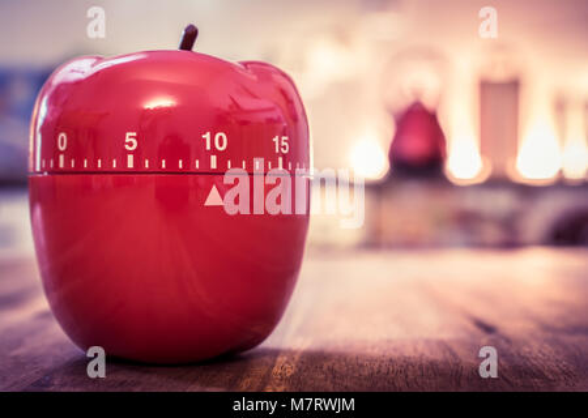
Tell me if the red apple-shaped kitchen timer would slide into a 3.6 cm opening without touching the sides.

No.

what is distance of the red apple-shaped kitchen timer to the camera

About 20.3 cm.

